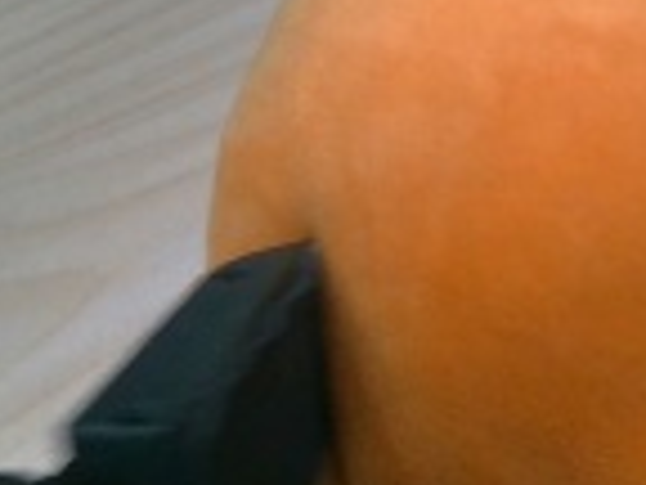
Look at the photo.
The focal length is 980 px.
Depth comparison of the surface at column 603, row 226 and the surface at column 168, row 87: the farther is the surface at column 168, row 87.
The surface at column 347, row 213 has a depth from the camera of 9.6cm.
The depth of the surface at column 477, row 365 is 8.7cm.
Of the pair the surface at column 419, row 231 and the surface at column 190, row 473, the one farther out is the surface at column 419, row 231.
